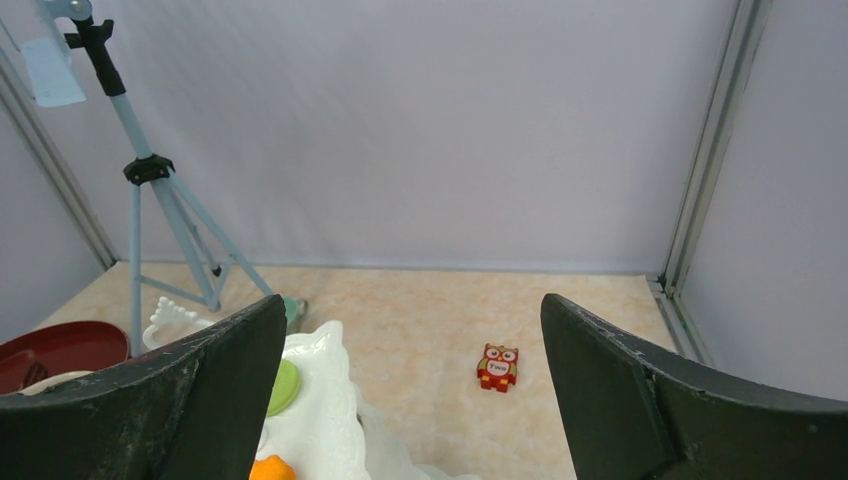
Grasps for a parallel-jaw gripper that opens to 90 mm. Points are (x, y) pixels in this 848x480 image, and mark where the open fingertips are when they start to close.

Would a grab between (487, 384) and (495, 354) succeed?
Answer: No

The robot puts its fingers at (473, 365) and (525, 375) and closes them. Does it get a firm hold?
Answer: Yes

